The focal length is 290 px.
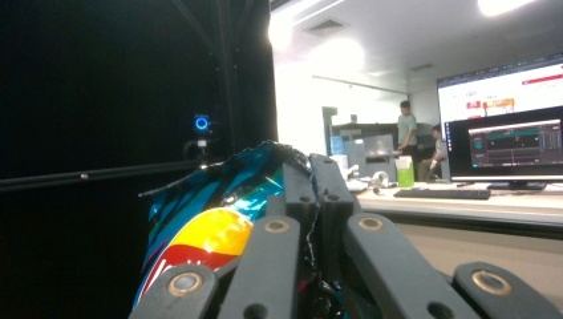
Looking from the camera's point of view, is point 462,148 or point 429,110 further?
point 429,110

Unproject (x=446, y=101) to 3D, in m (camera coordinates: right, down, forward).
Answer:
(2.323, -0.820, 4.035)

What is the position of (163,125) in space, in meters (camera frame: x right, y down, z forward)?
(-0.532, -0.157, 1.311)

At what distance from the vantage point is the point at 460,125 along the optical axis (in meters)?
1.62

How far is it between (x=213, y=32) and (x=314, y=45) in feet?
10.03

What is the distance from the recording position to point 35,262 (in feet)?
3.23

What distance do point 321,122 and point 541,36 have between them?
3007 millimetres

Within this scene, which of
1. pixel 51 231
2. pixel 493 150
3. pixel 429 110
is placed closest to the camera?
pixel 51 231

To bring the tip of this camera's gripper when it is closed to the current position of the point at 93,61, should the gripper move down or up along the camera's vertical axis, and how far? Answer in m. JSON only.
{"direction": "up", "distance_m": 0.387}

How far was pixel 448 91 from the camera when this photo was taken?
402.1cm

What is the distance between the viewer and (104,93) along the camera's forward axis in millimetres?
1137

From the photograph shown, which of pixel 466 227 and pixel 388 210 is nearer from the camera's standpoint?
pixel 466 227

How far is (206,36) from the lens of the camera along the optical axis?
4.591ft

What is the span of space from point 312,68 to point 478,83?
230.0 centimetres

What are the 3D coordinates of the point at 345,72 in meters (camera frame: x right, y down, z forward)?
(1.137, -1.541, 5.081)

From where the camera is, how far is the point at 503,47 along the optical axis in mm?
4003

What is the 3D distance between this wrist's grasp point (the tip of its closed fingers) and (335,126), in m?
5.06

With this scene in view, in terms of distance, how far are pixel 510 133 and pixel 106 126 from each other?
6.236ft

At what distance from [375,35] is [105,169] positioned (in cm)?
393.9

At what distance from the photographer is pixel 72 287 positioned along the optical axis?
3.467 ft

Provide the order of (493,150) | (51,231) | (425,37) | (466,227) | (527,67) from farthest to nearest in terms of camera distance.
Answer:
(425,37), (527,67), (493,150), (51,231), (466,227)

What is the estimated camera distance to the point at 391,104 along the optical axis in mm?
5051

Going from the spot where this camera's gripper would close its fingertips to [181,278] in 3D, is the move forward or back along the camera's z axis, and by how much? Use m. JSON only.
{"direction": "back", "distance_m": 0.052}

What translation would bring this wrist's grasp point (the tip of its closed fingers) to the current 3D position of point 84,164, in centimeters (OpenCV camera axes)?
(-75.9, 0.9, 98.2)

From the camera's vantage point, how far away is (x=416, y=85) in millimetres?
4708

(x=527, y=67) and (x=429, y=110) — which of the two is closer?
(x=527, y=67)

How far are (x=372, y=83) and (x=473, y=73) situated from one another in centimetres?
164.3
